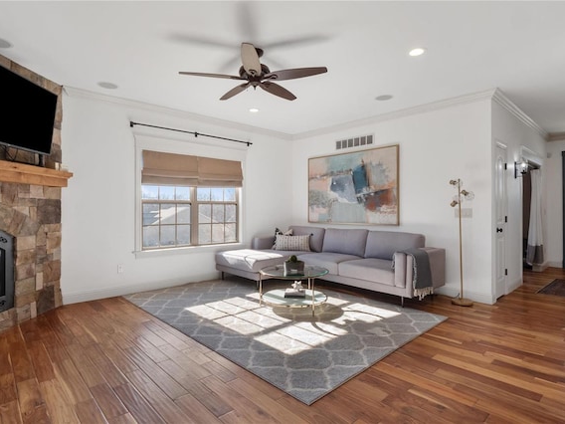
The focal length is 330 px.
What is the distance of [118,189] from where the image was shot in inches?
175

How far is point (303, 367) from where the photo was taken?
2.54 metres

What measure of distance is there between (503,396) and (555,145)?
6679mm

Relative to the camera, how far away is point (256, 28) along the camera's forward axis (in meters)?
2.71

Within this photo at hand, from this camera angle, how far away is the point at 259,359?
8.73 ft

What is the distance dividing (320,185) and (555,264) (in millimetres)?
5094

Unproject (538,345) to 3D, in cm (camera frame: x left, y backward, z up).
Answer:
(-225, -301, -118)

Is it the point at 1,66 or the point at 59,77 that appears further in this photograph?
the point at 59,77

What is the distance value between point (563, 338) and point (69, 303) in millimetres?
5304

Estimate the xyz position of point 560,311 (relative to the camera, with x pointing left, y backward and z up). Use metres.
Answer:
(-3.26, -4.03, -1.16)

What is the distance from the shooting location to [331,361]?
2.64 meters

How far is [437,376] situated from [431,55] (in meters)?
2.83

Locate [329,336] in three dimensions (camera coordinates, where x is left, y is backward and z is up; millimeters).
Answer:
(-441, -3135, -1176)

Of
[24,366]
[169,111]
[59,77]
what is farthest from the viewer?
[169,111]

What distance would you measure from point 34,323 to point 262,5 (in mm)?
3710

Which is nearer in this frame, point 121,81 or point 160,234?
point 121,81

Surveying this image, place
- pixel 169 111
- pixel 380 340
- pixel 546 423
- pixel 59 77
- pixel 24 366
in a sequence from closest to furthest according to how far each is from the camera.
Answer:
pixel 546 423, pixel 24 366, pixel 380 340, pixel 59 77, pixel 169 111

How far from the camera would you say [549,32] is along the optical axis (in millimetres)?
2857

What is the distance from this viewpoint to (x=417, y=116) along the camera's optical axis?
4.95 meters

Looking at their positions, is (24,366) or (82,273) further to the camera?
(82,273)

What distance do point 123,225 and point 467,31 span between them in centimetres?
443

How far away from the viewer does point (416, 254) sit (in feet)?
13.2

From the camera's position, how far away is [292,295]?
3.96 metres
